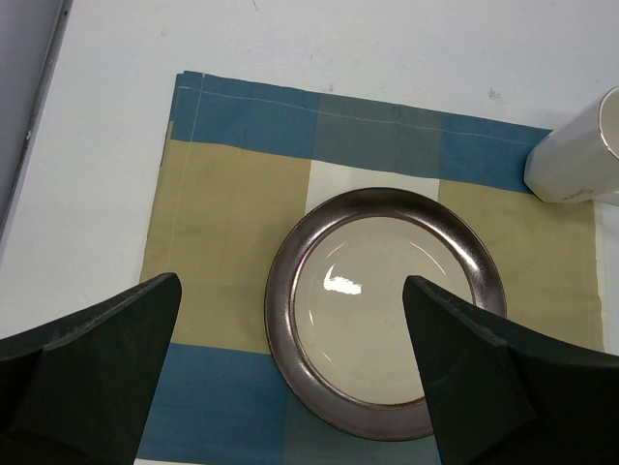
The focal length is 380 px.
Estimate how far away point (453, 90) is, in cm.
42.6
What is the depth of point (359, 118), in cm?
40.4
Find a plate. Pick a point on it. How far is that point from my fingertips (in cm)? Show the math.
Where the fingertips would meet: pixel (291, 281), depth: about 14.9 cm
Plate: pixel (340, 344), depth: about 34.2 cm
Forward = object depth - fingertip depth = 34.2 - 14.9 = 19.3 cm
Right of the fingertips: about 3.8 cm
Down from the fingertips: about 7.9 cm
Total distance = sqrt(forward^2 + right^2 + down^2) = sqrt(19.3^2 + 3.8^2 + 7.9^2) = 21.2 cm
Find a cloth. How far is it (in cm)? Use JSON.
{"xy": [256, 154], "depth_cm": 38.2}
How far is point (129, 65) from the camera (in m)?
0.390
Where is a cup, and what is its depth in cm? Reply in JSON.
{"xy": [573, 167], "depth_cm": 33.7}
